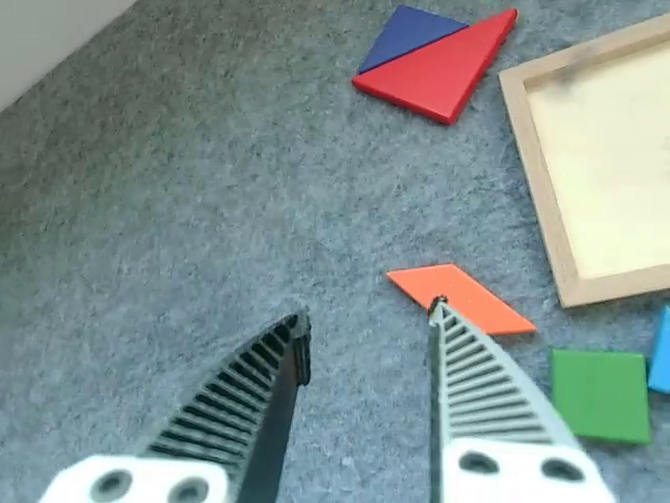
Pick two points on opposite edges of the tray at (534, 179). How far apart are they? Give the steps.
Real size ≈ 12.1 cm
Edge pixels: (583, 43), (649, 291)
Size in the image = √((649 - 583)² + (291 - 43)²) = 257 px
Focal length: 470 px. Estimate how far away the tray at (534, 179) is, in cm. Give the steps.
Depth = focal length × real size / size in the image = 470 × 12.1 / 257 = 22.1 cm
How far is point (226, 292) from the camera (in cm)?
29.0
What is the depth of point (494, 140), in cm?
24.5
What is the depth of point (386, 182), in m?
0.26
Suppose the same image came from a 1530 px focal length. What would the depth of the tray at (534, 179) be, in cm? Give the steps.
Depth = focal length × real size / size in the image = 1530 × 12.1 / 257 = 72.0 cm
